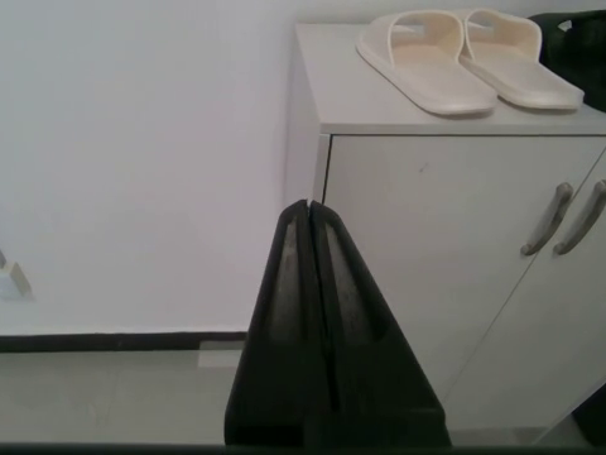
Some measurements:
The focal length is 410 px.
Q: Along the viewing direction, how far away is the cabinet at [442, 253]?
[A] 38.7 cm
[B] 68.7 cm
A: A
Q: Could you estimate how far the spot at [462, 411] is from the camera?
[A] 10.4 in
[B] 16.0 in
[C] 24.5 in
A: C
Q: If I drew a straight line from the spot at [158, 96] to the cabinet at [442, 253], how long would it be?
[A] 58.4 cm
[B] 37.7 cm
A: B
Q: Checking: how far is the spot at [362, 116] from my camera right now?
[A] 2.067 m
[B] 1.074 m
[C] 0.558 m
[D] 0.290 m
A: D
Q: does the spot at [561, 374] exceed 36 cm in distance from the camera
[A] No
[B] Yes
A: B
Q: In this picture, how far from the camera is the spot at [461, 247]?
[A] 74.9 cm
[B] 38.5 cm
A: B
